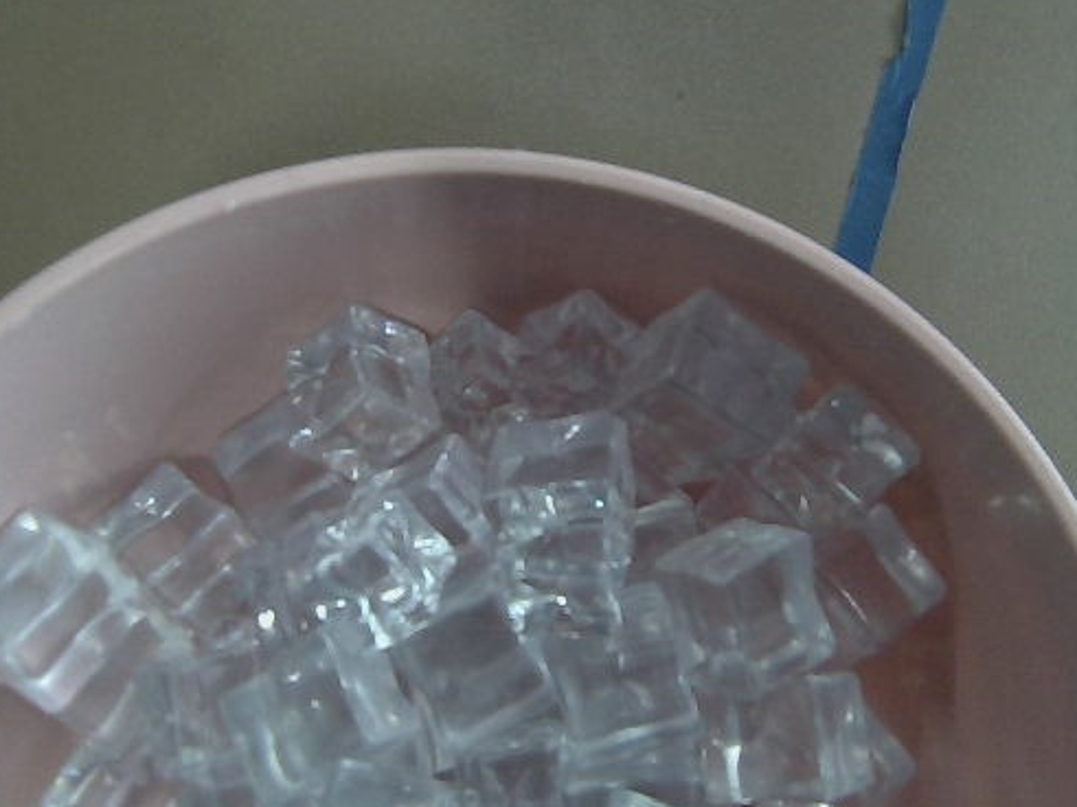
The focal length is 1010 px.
At what distance from the camera does the ice near (735, 584) appear? 180 mm.
How wide do my fingers need to spread to hold the ice near (735, 584)? 24 mm.
Checking: how far is the pink bowl from my camera right now? 161 mm.
